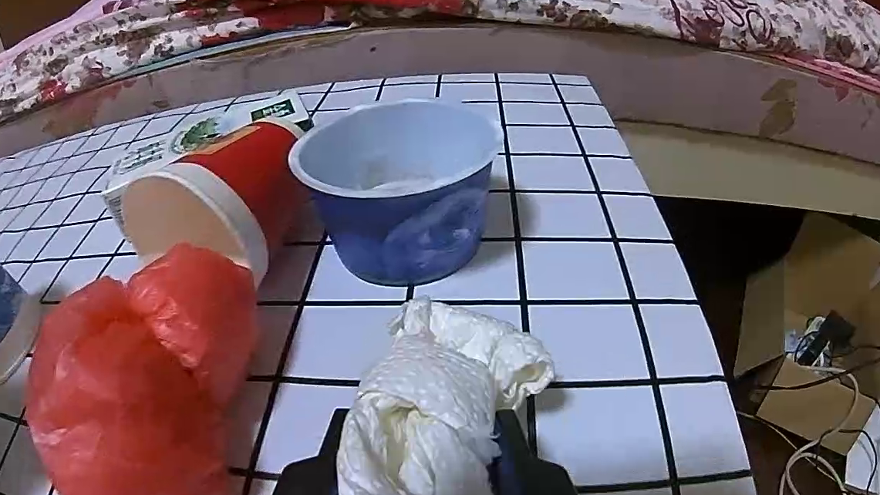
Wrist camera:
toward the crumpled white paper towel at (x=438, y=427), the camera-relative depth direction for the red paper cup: closer
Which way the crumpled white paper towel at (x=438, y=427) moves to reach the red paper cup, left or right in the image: left.
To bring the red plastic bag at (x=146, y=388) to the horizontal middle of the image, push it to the right.
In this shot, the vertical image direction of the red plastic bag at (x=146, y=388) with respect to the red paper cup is down.
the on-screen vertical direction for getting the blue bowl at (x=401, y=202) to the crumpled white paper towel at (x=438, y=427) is down
